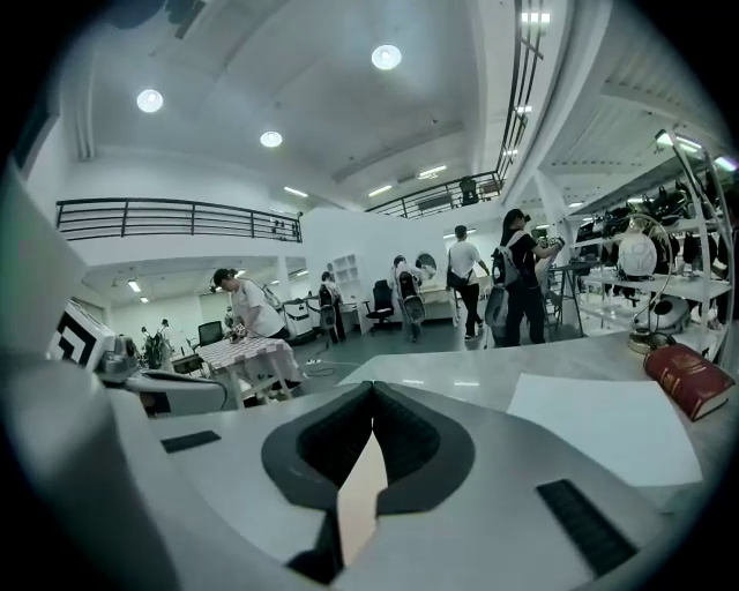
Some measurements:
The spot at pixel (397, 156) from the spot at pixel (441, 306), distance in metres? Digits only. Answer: 6.24
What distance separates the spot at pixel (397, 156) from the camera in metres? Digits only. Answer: 5.73
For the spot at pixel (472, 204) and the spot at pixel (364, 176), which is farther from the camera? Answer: spot at pixel (364, 176)
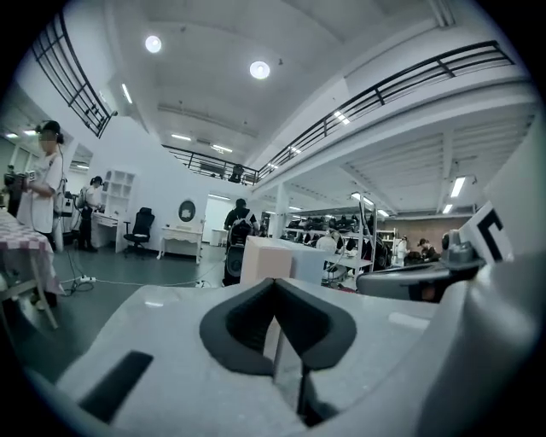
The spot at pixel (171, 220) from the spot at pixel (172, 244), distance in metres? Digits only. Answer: 0.60
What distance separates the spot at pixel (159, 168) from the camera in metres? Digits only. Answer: 2.61
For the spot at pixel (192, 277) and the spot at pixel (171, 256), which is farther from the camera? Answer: spot at pixel (171, 256)
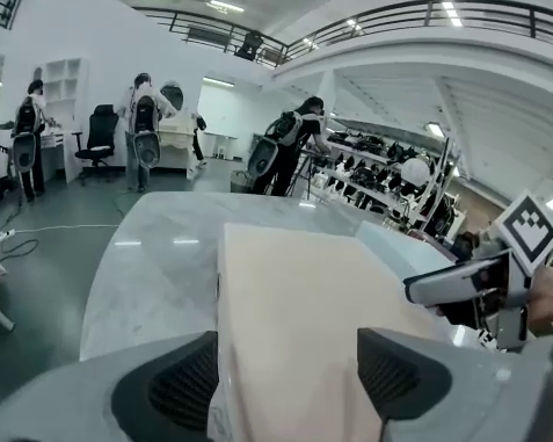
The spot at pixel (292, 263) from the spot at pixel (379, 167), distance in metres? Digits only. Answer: 2.86
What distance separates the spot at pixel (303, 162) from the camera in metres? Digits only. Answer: 2.59
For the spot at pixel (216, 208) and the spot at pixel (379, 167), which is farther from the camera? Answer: spot at pixel (379, 167)
